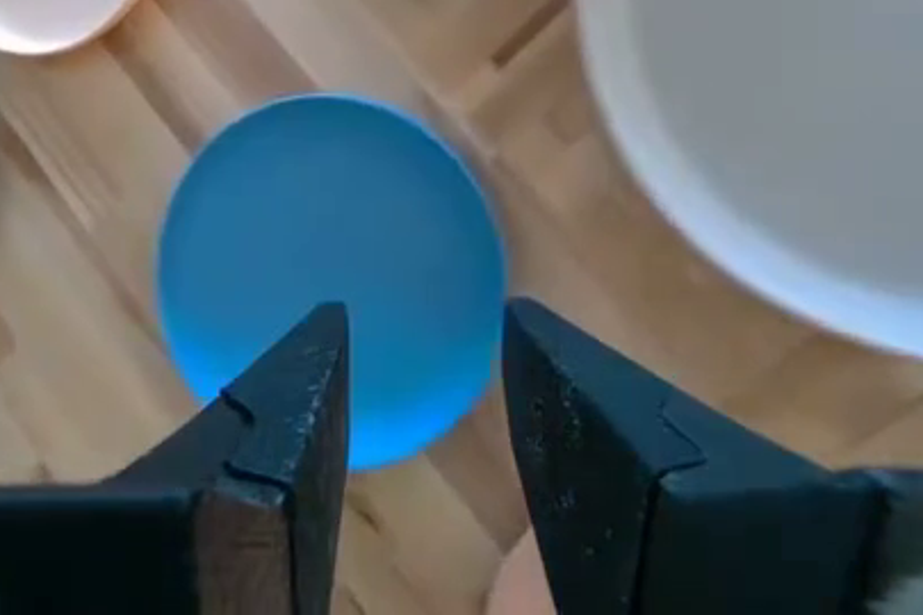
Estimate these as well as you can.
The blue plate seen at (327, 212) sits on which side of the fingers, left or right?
Left.
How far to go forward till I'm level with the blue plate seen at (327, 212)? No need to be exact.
29 centimeters.
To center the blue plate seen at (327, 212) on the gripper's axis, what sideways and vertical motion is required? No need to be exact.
Left 3 centimeters; down 9 centimeters.
